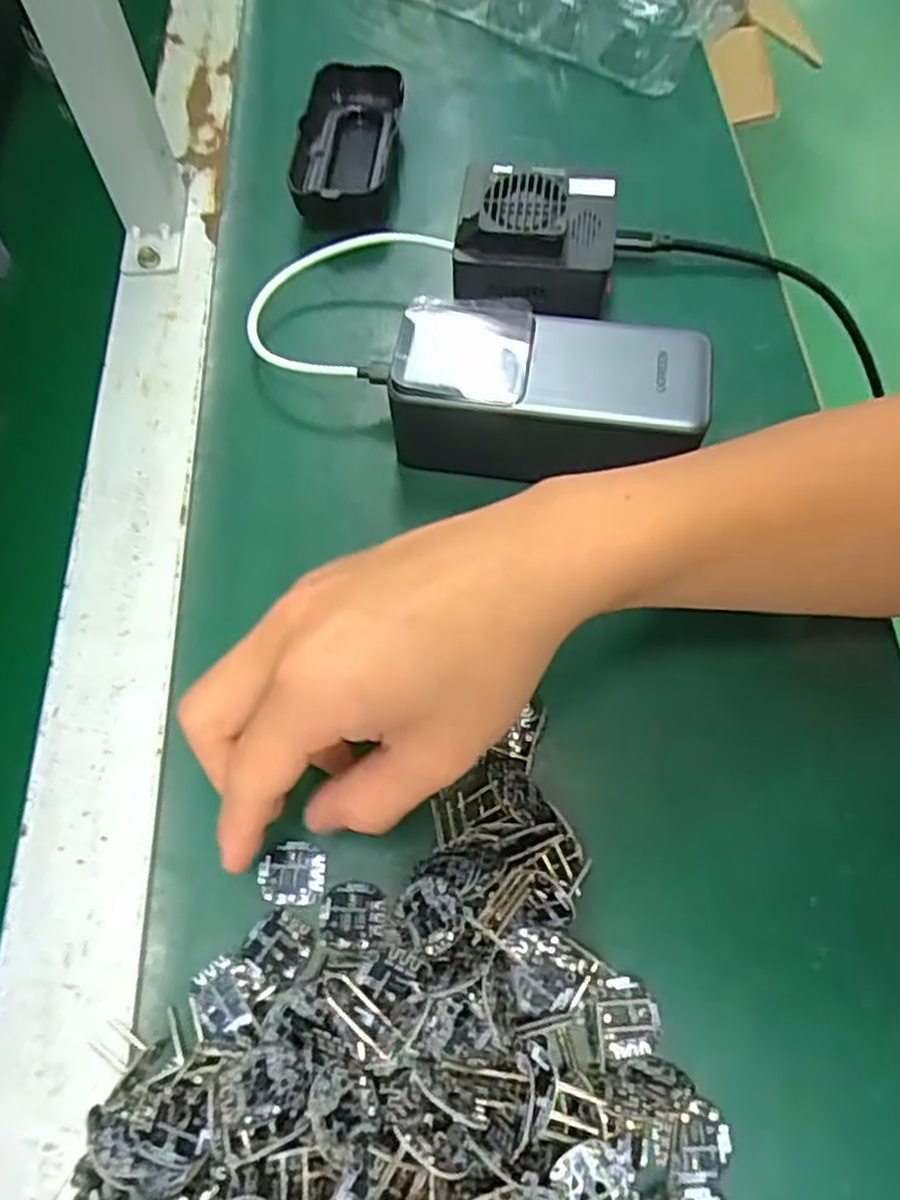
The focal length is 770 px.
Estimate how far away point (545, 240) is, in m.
0.361
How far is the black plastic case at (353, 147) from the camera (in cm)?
43.2
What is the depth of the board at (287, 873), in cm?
28.0
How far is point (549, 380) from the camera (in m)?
0.305
